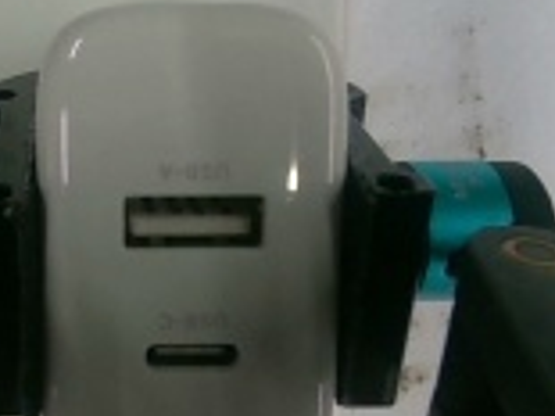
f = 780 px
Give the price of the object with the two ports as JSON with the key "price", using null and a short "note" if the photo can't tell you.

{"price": null, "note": "can't tell from the photo"}

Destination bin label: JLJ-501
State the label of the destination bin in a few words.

JLJ-501

What depth does the camera see the point at (417, 69) at? Report lengths in millimeters.

155 millimetres

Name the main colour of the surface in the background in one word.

White

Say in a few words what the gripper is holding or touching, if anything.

a white USB charger

distance from camera to the point at (241, 41)? Report lengths in millimeters.

84 millimetres

For this image, is the camera closer to the point at (478, 130) or not, when compared with the white charger block at pixel (191, 238)?

No

